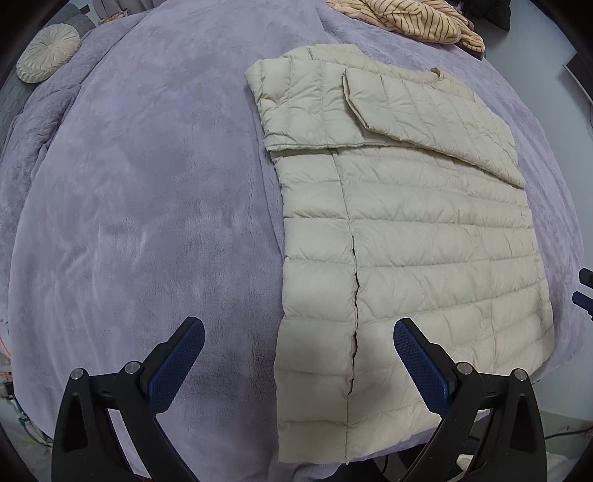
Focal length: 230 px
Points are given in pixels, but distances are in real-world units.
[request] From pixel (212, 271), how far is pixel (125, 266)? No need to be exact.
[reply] Best guess: 11 cm.
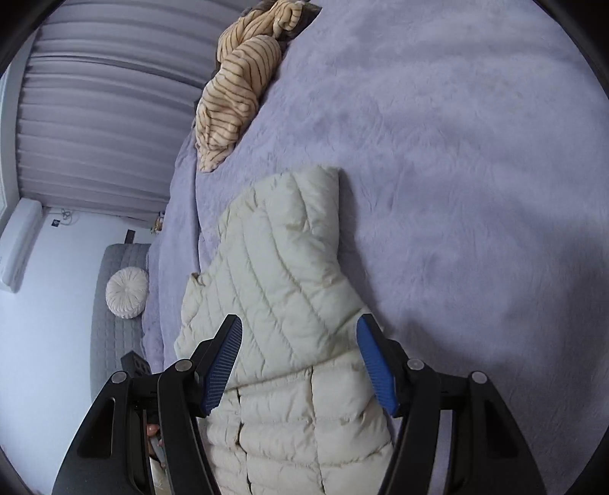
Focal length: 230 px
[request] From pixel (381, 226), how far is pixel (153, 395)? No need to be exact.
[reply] Best guess: 17 cm.
